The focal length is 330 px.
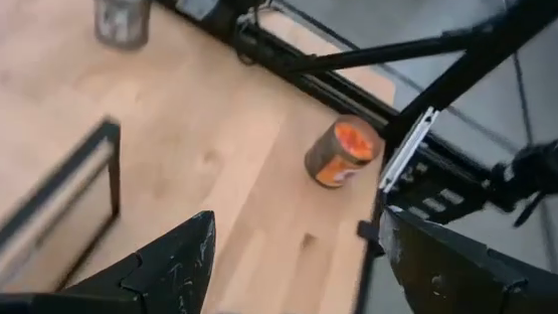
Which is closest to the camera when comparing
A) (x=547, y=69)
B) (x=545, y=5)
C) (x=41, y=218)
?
(x=41, y=218)

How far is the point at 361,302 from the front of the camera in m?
0.424

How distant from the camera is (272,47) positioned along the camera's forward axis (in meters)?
0.587

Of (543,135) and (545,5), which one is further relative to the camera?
(543,135)

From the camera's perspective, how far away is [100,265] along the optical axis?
1.067 feet

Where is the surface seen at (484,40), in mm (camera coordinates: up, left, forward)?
(155, -273, 445)

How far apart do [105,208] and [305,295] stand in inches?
9.95

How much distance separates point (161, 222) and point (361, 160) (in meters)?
0.265

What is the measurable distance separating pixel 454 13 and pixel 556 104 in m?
1.290

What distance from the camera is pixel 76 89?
416 mm

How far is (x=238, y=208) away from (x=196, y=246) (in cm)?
34.3

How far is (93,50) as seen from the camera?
1.497 feet

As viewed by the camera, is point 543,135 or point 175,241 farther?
point 543,135

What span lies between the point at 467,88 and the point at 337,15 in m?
2.193

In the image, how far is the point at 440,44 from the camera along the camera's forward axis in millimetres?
469

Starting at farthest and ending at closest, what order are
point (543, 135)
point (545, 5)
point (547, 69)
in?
1. point (547, 69)
2. point (543, 135)
3. point (545, 5)

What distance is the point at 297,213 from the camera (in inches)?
17.92

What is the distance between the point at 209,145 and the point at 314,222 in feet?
0.599

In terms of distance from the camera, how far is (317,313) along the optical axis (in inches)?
15.48

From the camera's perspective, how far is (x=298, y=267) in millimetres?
415

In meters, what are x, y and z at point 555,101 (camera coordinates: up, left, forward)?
(0.532, -2.638, 3.200)

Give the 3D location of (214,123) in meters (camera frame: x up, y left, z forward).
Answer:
(0.049, 0.095, 0.478)

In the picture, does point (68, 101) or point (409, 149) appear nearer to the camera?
point (68, 101)
